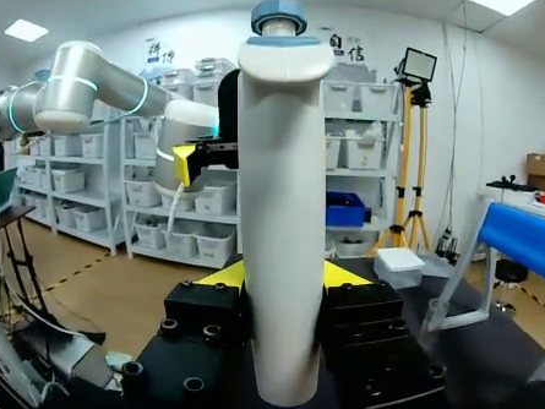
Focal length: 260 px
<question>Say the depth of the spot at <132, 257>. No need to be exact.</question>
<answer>About 2.28 metres.</answer>
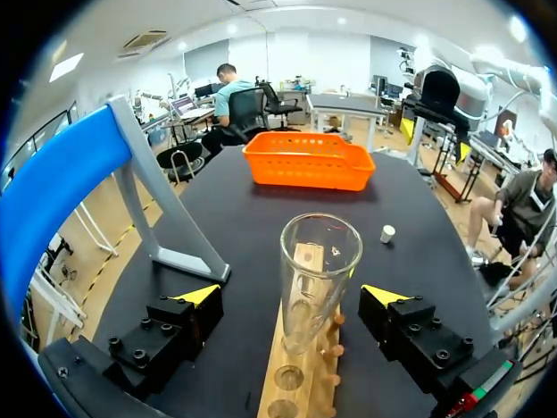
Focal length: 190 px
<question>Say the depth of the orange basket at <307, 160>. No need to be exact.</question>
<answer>About 0.38 metres.</answer>
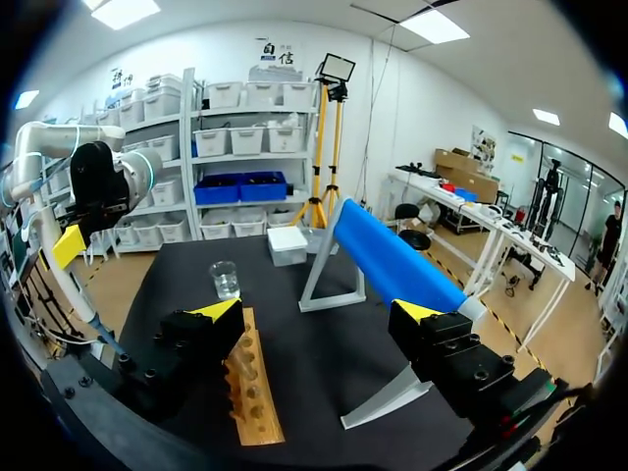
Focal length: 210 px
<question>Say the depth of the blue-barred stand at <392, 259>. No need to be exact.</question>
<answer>About 0.22 metres.</answer>
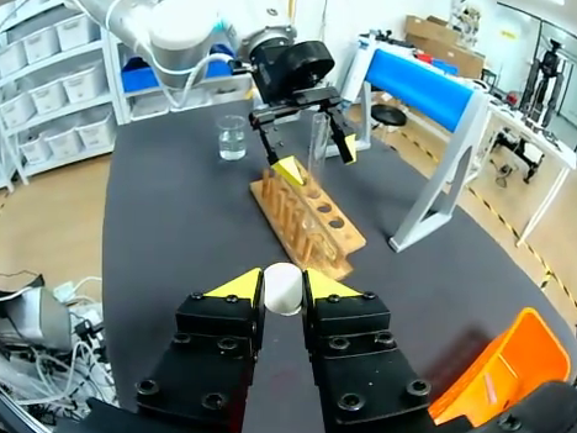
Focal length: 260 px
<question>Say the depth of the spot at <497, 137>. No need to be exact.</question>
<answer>About 2.31 metres.</answer>
